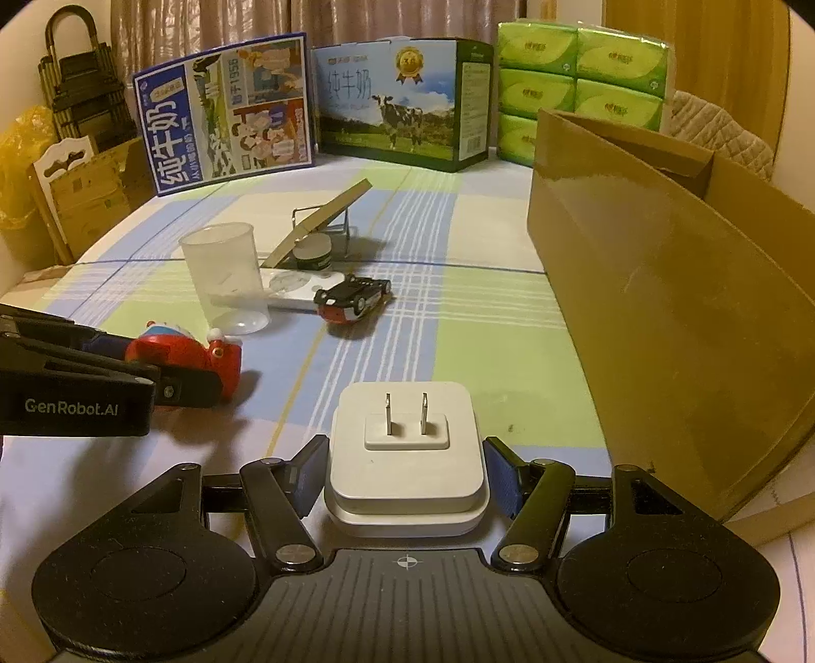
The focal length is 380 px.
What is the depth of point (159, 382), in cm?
13.3
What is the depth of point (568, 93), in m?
0.408
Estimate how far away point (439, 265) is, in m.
0.306
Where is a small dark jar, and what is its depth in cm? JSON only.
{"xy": [311, 253], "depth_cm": 28.0}
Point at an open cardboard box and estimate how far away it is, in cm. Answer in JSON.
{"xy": [687, 306], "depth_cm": 10.5}
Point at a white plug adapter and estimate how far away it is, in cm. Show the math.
Pixel: (405, 458)
Edge pixels: (329, 459), (484, 459)
Size in the image = 484 - 329 = 155 px
True size ≈ 5.0 cm
Distance from the camera = focal length · true size / size in the image = 380 · 5.0 / 155 = 12.3 cm
